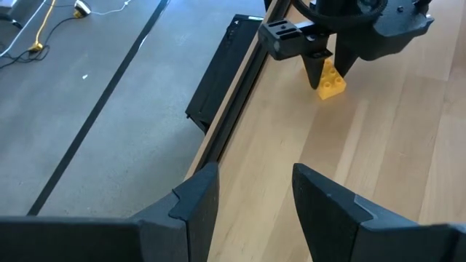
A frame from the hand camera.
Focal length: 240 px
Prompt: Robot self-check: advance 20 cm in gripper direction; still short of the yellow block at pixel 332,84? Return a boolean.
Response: true

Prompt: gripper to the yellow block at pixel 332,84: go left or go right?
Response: right

